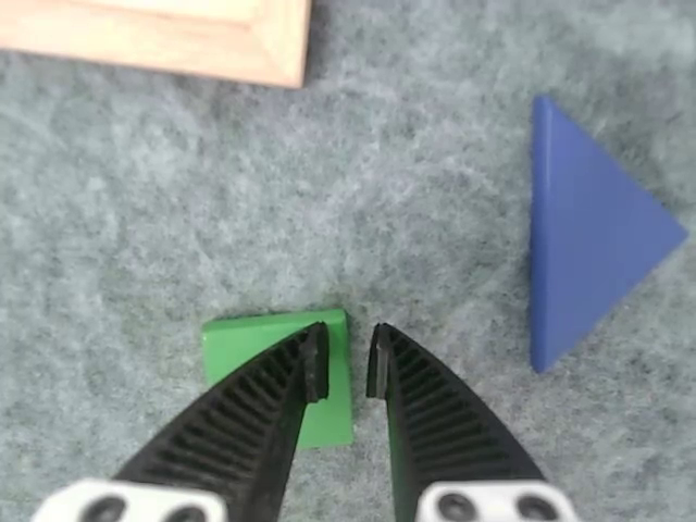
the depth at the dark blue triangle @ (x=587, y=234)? Roughly 4 inches.
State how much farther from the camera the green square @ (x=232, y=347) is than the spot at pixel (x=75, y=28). The green square @ (x=232, y=347) sits 1 inch further back.
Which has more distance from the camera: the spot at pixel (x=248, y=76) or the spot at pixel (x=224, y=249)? It would be the spot at pixel (x=224, y=249).
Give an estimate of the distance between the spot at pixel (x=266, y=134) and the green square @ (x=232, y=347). It's about 2 inches.
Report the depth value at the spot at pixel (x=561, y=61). About 4 inches.
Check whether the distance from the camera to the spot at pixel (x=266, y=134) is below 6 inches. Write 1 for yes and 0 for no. 1
